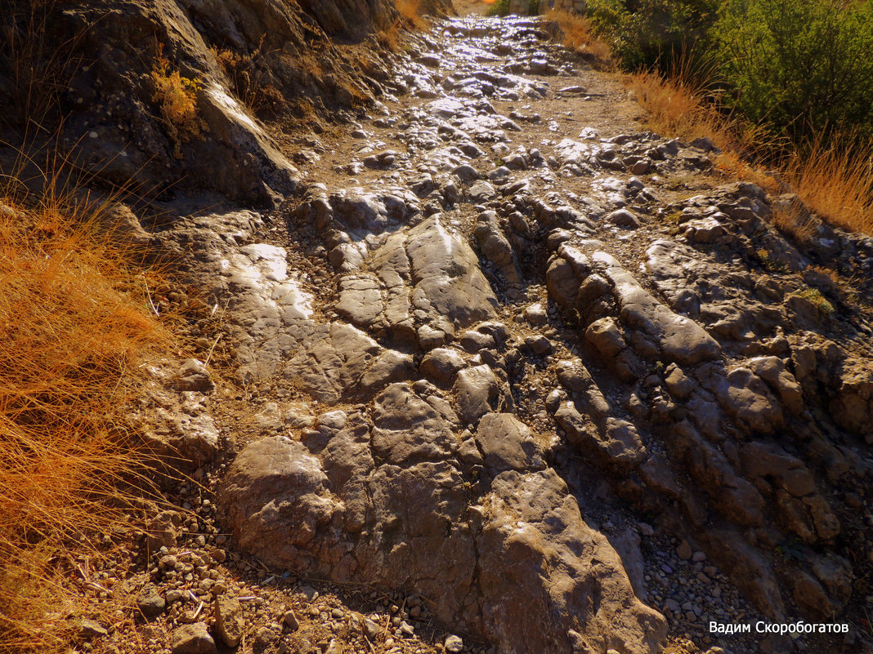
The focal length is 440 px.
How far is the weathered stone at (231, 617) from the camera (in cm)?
173.7
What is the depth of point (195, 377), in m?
2.438
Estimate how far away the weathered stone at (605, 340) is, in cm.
292.4
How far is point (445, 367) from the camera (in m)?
2.625
